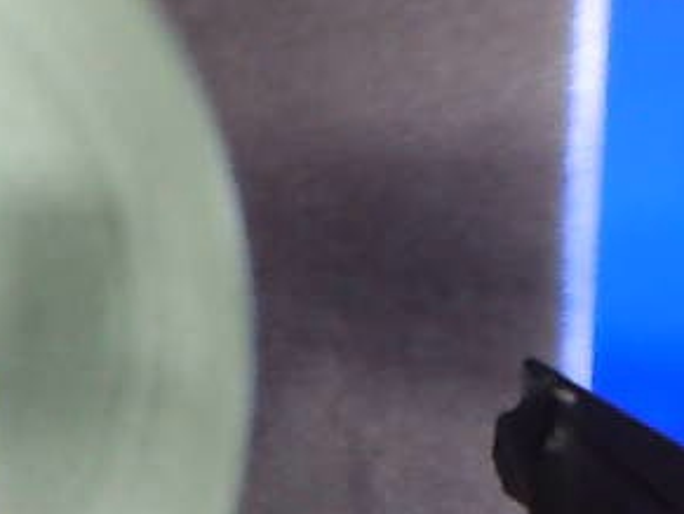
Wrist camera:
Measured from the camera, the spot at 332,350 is 28.6 cm away.
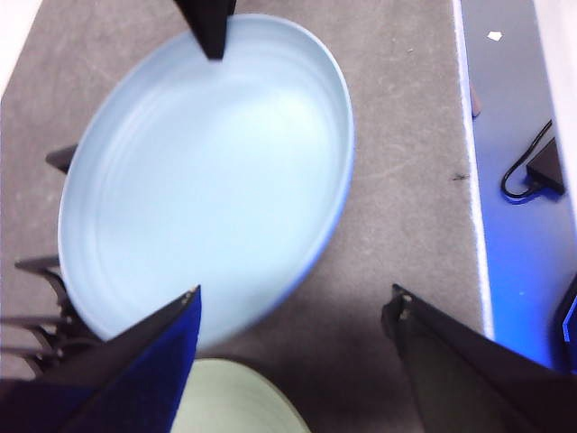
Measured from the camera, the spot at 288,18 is 42.5 cm away.
